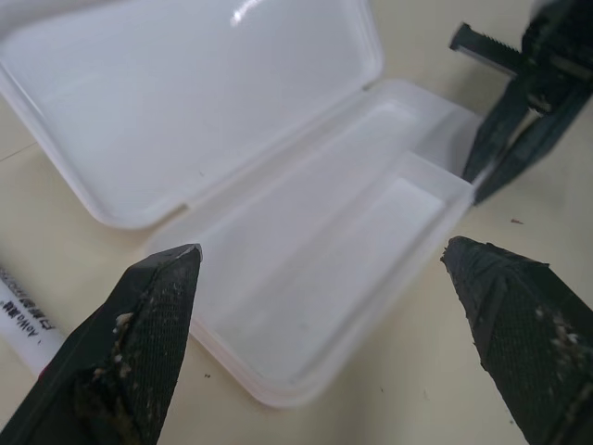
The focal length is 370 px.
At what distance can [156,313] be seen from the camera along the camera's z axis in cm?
7.1

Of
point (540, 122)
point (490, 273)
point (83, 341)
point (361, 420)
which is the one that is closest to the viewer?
point (83, 341)

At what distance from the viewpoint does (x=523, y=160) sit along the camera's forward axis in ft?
0.611

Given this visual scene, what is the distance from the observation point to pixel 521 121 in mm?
187

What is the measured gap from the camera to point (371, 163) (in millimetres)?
211

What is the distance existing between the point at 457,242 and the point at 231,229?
0.348 feet

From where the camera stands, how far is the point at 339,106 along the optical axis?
23.6 cm

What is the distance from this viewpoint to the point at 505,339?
76 mm

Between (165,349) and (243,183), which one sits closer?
(165,349)

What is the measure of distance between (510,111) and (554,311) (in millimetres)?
157

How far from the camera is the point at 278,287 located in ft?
0.532

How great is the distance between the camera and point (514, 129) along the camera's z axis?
0.189 metres

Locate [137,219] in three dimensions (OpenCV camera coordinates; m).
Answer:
(-0.073, -0.002, 0.169)

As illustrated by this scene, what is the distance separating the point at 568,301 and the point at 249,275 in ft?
0.396

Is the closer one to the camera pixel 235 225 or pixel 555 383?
pixel 555 383

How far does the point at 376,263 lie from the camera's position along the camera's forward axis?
17.5 cm

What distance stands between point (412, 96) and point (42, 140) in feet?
0.729

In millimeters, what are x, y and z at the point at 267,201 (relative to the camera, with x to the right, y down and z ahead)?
(-14, -11, 186)

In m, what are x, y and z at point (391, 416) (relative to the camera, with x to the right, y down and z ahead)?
(0.037, 0.074, 0.140)

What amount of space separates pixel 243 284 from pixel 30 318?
0.083m

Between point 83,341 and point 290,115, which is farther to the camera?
point 290,115

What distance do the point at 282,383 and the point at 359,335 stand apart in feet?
0.127

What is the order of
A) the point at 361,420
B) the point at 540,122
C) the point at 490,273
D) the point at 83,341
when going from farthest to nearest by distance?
the point at 540,122 → the point at 361,420 → the point at 490,273 → the point at 83,341
